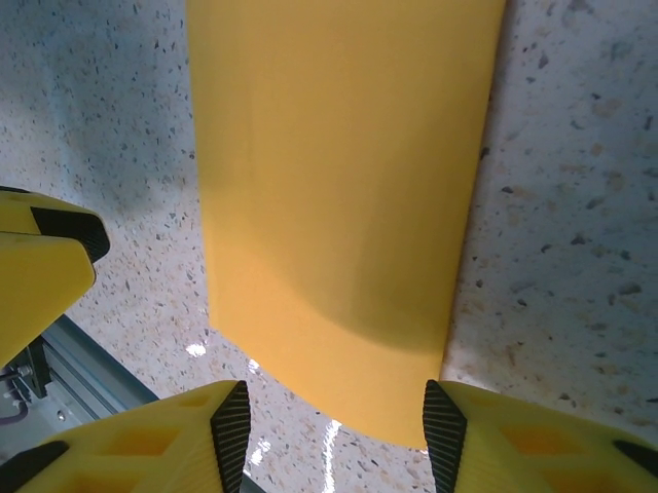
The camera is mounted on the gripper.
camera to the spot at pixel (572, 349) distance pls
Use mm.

85

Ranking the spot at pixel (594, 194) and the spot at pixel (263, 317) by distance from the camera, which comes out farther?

spot at pixel (263, 317)

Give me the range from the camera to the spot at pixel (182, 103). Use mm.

136

